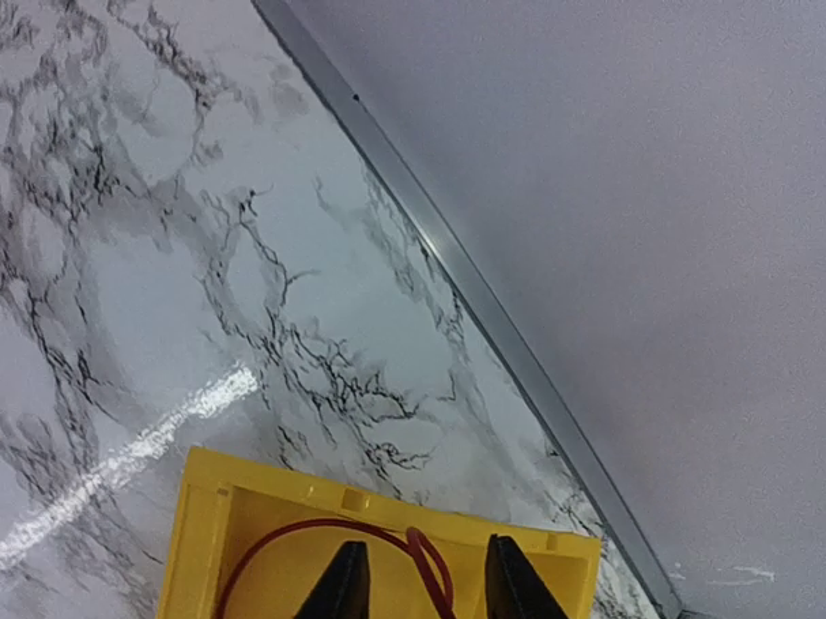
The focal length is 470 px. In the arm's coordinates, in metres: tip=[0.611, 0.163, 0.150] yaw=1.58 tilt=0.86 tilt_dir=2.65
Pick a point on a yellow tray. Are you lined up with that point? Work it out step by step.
Yellow tray: pixel (255, 509)
Where the gripper would land if lowered straight down: (344, 525)
Offset right in the picture ≈ -0.018 m
Offset up in the picture ≈ -0.004 m
Picture right, in the arm's axes = (cos(yaw), sin(yaw)) = (cos(1.58), sin(1.58)) = (-0.009, 1.000)
Picture up, in the arm's axes = (-sin(yaw), cos(yaw)) = (-1.000, -0.009)
Move = offset right · picture right + offset up · picture up = -0.018 · (-0.009, 1.000) + (-0.004) · (-1.000, -0.009) = (0.004, -0.018) m
Target = tip + move = (0.611, 0.163) + (0.004, -0.018) = (0.615, 0.145) m
Length of the move = √(0.004² + (-0.018)²) = 0.018 m
Lined up (within 0.02 m)? 0.018 < 0.02, so yes
